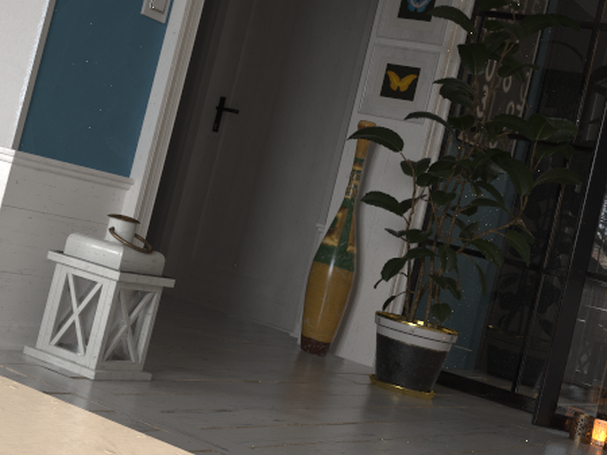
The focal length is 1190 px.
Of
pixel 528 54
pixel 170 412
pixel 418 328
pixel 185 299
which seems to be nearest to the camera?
pixel 170 412

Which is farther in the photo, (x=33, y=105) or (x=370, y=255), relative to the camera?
(x=370, y=255)

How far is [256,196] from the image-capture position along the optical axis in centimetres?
663

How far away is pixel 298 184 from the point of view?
21.4ft

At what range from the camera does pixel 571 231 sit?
552 cm

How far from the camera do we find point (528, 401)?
5525 millimetres

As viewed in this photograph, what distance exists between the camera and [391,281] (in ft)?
18.9

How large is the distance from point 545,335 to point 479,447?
1.51 m

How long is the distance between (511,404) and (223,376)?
1.83m

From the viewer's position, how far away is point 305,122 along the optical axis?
653cm

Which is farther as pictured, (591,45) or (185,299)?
(185,299)

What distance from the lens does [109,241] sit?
3.63m

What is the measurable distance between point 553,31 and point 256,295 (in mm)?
2120

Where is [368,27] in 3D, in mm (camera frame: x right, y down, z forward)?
(348, -1060, 6308)

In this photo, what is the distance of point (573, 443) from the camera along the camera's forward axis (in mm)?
4868

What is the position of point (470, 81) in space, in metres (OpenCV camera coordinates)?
(0.81, -0.71, 5.84)

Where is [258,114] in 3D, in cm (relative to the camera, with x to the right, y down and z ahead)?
(-25, -64, 669)

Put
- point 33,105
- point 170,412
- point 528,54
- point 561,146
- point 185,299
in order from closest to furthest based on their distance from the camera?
1. point 170,412
2. point 33,105
3. point 561,146
4. point 528,54
5. point 185,299

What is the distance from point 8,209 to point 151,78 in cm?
73

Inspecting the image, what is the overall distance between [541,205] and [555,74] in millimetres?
617

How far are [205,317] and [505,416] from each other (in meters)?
1.62

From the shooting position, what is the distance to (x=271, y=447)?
3.20 m

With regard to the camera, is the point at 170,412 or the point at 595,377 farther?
the point at 595,377
